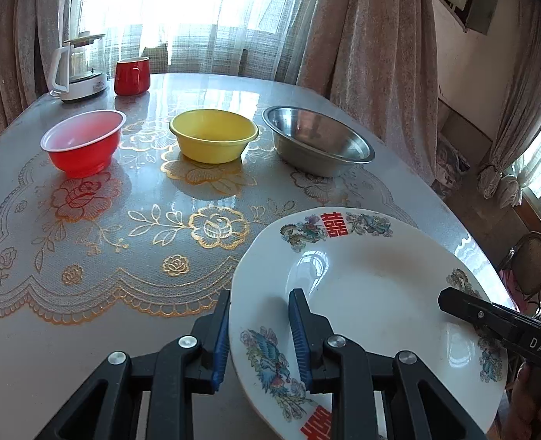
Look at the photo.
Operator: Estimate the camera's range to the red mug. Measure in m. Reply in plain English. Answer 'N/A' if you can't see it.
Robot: It's roughly 0.39 m from the lens.
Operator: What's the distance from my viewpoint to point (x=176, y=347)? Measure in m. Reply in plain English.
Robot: It's 0.07 m away.
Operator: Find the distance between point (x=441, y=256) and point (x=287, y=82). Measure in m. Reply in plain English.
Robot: I'd say 1.08 m.
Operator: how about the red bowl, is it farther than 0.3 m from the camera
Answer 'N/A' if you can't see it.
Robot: no
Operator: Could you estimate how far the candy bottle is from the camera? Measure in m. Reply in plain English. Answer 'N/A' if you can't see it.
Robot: N/A
